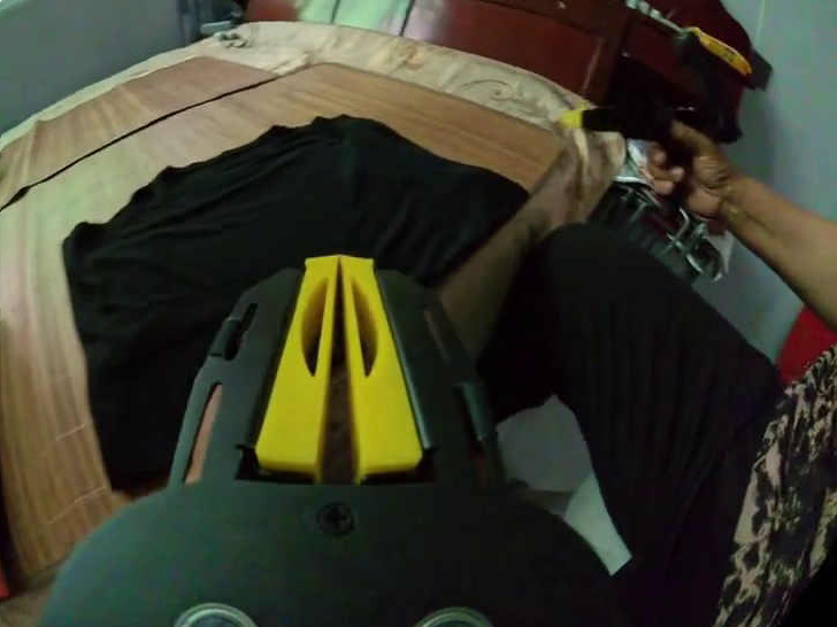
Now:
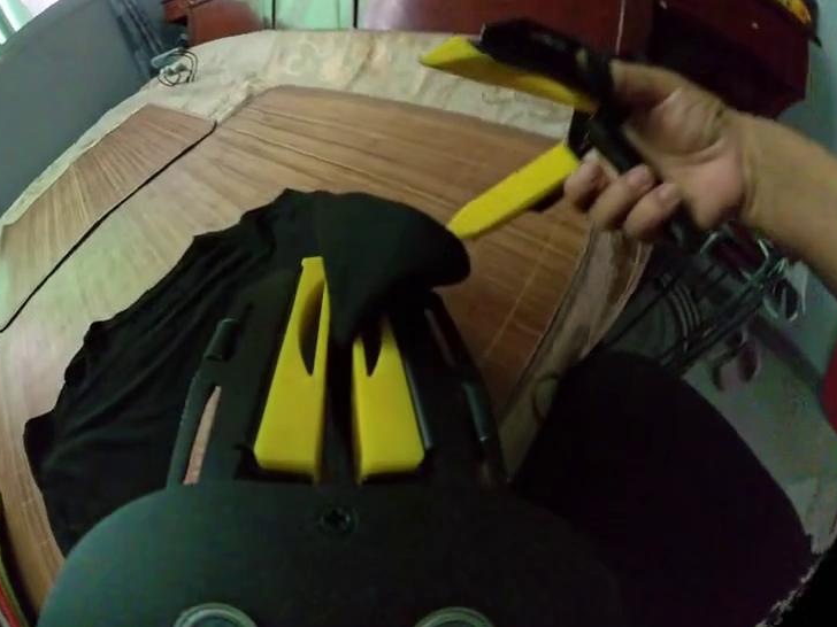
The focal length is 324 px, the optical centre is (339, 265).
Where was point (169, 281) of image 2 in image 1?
[248, 148]
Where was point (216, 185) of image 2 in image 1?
[285, 107]
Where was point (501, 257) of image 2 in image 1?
[493, 166]
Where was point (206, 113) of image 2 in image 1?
[267, 67]
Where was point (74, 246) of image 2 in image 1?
[136, 129]
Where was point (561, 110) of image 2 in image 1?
[542, 110]
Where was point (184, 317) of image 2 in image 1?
[265, 164]
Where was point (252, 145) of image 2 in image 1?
[313, 91]
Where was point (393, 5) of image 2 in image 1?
[434, 26]
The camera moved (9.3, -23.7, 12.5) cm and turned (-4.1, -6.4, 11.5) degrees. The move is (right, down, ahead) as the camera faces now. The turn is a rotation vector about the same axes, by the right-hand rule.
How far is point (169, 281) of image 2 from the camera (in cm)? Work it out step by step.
Same point in image 1: (248, 148)
Lens distortion: too large to triangulate
Estimated depth ≈ 41.3 cm
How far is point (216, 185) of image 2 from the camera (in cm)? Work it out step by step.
Same point in image 1: (285, 107)
Lens distortion: too large to triangulate
Estimated depth ≈ 52.9 cm
